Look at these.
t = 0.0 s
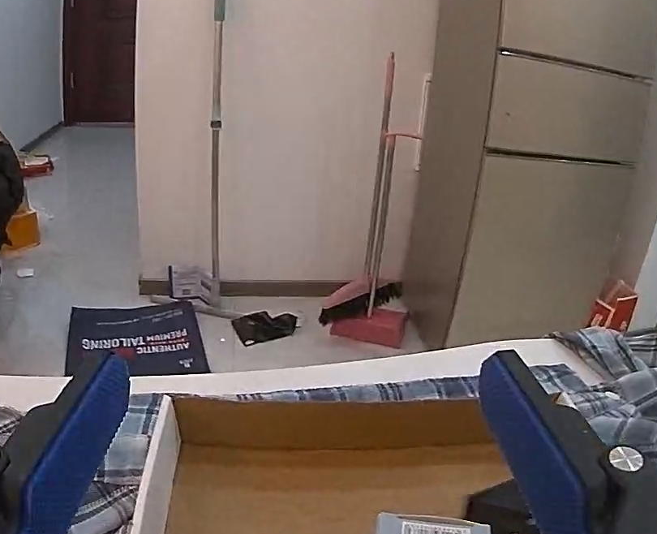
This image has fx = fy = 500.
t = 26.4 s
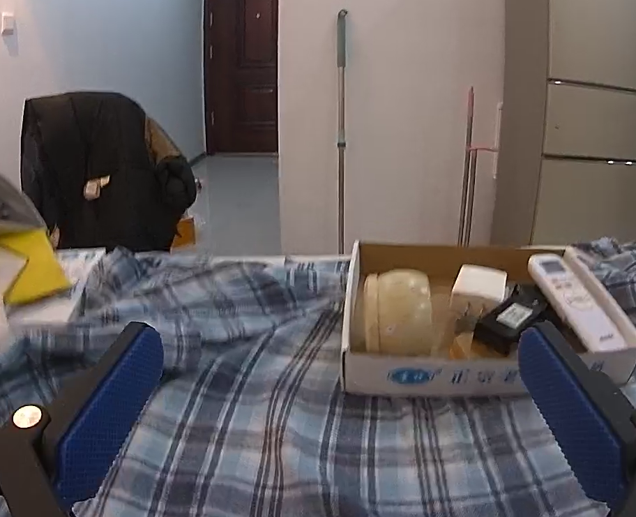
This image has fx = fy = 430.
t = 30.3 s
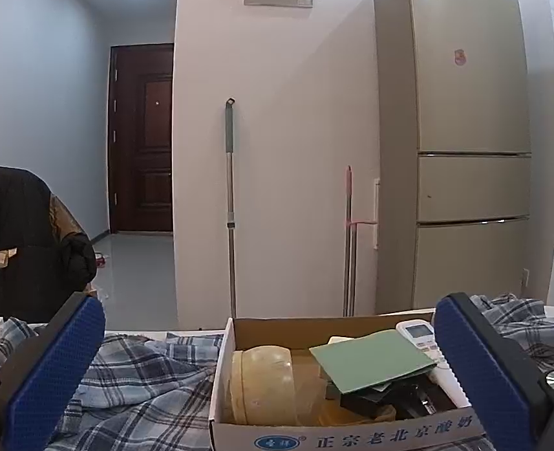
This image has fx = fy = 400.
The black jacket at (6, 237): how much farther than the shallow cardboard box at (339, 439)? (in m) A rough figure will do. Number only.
0.9
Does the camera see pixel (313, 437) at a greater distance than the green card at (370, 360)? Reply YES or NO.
NO
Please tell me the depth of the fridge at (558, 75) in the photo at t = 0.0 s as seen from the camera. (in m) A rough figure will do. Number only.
1.1
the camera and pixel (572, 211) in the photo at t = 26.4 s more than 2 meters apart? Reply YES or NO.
NO
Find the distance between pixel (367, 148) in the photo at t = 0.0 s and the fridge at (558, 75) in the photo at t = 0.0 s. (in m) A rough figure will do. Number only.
0.7
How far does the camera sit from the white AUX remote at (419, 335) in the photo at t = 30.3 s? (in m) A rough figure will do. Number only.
0.4
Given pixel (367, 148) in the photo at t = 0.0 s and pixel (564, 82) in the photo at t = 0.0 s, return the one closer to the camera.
pixel (564, 82) in the photo at t = 0.0 s
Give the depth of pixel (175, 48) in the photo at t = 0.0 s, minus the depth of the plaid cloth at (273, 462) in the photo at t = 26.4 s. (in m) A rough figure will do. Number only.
1.1
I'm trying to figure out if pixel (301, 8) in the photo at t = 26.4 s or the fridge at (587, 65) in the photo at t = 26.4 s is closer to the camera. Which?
fridge at (587, 65) in the photo at t = 26.4 s
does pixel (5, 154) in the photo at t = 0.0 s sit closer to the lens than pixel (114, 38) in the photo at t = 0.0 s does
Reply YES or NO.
YES
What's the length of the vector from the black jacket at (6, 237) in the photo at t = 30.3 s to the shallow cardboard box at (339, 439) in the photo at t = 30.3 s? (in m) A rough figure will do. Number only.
1.4
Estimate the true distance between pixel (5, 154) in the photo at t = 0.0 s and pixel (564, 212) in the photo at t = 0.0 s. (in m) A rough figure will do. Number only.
1.5
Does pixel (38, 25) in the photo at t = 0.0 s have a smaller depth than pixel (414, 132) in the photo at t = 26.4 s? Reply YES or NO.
NO
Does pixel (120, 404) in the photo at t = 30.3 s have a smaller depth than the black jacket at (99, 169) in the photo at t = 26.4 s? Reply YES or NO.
YES
